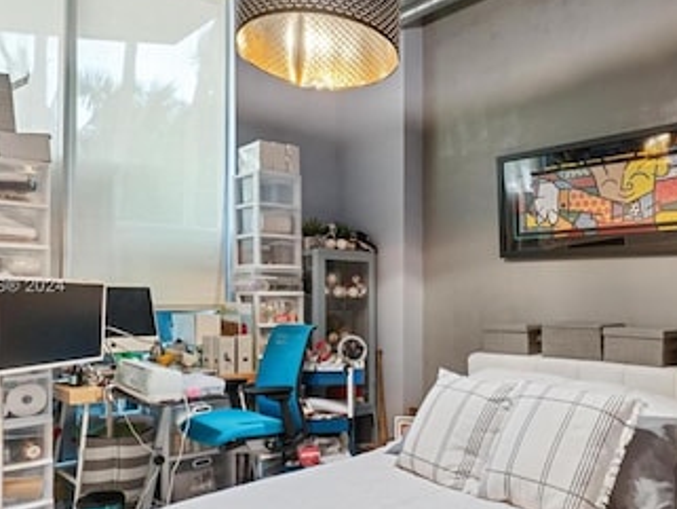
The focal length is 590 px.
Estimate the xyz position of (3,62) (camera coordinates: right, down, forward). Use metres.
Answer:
(-1.76, -1.03, 3.80)

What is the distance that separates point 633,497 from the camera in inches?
67.0

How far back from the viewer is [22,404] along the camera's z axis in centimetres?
322

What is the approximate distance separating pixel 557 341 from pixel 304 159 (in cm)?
263

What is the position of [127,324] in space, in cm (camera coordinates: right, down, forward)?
(-116, 41, 376)

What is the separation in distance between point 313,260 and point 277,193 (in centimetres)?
52

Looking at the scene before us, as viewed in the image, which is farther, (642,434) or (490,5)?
(490,5)

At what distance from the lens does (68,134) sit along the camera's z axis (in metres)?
3.94

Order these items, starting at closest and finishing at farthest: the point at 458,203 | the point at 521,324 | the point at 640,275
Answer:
1. the point at 640,275
2. the point at 521,324
3. the point at 458,203

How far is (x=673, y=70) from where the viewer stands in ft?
8.72

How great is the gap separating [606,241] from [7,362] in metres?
2.72

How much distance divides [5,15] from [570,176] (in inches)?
126

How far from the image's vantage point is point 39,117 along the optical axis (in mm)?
3863

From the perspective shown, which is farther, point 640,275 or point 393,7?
point 640,275

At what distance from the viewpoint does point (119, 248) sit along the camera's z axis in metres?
4.05

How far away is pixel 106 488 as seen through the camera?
11.1ft

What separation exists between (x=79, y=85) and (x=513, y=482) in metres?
3.43

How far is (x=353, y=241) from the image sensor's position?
433 cm

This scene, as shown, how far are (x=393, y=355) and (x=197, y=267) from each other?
4.80 ft

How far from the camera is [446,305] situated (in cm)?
389

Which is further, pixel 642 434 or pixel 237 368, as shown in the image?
pixel 237 368

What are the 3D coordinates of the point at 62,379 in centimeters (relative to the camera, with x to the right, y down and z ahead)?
(-139, 66, 347)

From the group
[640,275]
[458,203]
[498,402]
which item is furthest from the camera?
[458,203]
